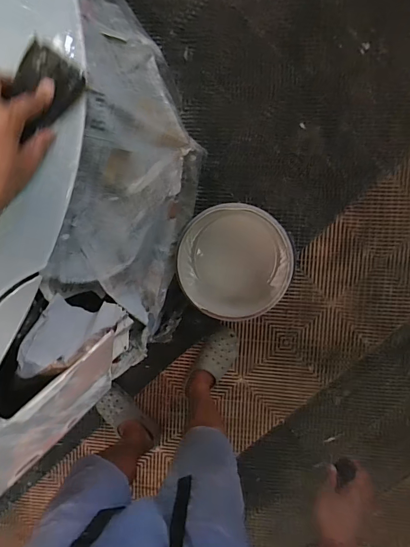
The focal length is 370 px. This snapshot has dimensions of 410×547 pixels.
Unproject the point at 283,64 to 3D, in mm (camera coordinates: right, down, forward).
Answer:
(245, -649, 1142)

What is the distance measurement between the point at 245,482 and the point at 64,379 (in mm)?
1060

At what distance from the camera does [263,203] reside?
1.21m

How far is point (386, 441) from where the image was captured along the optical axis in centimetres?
126.4

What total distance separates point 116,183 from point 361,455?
122.6 cm

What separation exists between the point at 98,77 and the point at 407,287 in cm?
107.4

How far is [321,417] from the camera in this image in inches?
49.95

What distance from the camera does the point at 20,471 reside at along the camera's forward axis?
2.047 ft

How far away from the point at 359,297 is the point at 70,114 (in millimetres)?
1054

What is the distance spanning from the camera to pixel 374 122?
3.713 feet

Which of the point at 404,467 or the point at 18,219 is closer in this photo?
the point at 18,219

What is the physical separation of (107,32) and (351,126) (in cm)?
78.6

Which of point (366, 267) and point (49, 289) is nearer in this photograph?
point (49, 289)

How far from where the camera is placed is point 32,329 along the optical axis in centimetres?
60.7

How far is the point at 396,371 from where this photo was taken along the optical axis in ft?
3.86

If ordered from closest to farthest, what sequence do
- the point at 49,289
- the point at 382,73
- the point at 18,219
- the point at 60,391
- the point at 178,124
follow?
1. the point at 18,219
2. the point at 60,391
3. the point at 49,289
4. the point at 178,124
5. the point at 382,73

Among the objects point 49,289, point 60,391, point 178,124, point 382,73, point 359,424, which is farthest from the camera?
point 359,424

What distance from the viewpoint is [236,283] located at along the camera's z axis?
4.145ft

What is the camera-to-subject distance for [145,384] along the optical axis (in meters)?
1.33

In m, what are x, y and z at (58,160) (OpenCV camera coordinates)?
(-0.182, -0.140, 0.456)

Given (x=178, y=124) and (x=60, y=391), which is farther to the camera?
(x=178, y=124)

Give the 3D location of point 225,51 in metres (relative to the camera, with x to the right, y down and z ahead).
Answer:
(0.065, -0.709, 1.177)

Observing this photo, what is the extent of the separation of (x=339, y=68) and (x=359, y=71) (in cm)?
6.1
